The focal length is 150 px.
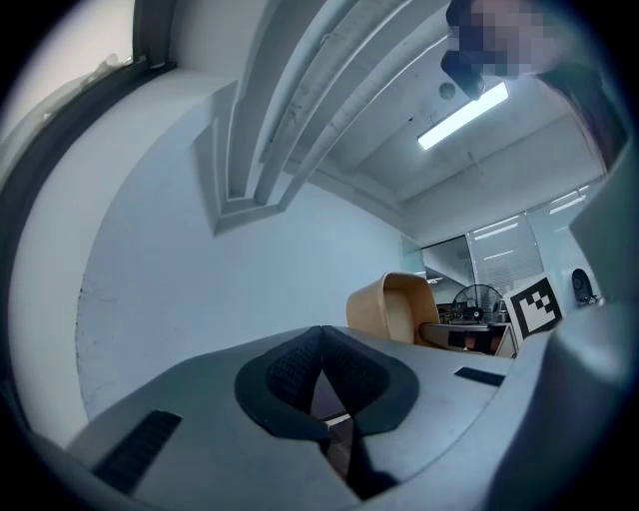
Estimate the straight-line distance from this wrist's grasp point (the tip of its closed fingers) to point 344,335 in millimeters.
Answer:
22

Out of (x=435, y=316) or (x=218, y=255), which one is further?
(x=218, y=255)

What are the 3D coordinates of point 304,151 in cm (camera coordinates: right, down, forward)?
(-25.1, -167.1, 213.7)

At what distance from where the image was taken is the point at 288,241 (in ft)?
4.88

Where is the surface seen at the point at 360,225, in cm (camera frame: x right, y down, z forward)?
(61.0, -44.2, 216.1)

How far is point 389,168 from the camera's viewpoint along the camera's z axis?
8.594ft

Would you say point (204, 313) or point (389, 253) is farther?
point (389, 253)

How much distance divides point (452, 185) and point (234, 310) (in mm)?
4649

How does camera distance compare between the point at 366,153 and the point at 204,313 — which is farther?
the point at 366,153

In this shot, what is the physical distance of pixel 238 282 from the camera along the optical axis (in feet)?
3.79

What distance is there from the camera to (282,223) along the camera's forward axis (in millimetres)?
1502

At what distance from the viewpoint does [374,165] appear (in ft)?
8.53

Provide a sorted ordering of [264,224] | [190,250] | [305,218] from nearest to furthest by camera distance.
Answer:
[190,250] < [264,224] < [305,218]

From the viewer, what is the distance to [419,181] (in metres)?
2.80

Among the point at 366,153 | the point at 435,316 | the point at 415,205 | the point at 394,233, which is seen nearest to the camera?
the point at 435,316

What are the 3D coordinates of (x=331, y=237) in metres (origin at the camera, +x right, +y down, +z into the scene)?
(0.149, -0.216, 1.807)

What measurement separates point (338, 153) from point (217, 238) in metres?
2.37

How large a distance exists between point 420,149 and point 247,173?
2.90 metres

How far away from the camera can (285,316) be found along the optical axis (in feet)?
4.22

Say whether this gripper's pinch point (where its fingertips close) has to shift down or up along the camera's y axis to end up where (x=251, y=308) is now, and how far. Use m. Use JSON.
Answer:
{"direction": "down", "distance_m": 0.400}

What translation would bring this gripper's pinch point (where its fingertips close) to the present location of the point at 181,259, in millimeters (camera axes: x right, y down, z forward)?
(-738, -26, 520)

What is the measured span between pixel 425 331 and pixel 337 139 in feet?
3.27

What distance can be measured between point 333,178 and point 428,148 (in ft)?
4.77

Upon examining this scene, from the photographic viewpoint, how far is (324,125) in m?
1.89

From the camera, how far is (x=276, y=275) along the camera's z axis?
52.84 inches

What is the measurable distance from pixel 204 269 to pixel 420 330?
136.9 cm

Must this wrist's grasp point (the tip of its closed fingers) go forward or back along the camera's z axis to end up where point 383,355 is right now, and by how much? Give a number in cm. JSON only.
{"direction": "back", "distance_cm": 4.7}
